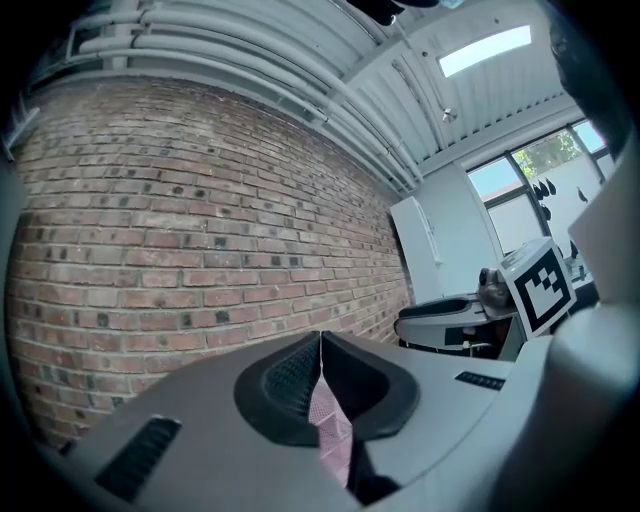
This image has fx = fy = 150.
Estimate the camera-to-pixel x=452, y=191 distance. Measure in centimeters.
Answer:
~176.1 cm
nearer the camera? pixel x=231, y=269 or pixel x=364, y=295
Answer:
pixel x=231, y=269
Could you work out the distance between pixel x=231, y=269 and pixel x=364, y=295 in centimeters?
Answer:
~70.1 cm
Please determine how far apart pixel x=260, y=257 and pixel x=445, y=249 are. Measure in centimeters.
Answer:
~238.7 cm
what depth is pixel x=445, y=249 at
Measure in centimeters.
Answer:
~179.6 cm
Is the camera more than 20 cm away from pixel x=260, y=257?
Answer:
yep
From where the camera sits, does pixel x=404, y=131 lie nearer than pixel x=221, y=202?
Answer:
nope
